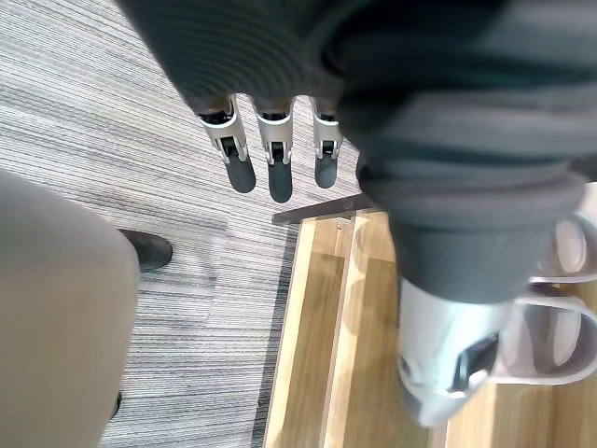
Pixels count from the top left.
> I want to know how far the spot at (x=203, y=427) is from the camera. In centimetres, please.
55.3 centimetres.
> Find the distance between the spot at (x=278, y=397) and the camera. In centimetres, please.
53.4 centimetres.
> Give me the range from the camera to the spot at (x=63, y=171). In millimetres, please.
459 millimetres.
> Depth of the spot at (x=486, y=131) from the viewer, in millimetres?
45 millimetres.
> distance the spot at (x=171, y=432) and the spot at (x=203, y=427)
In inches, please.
2.3 inches.
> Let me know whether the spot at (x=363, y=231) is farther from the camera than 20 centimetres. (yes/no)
Yes.
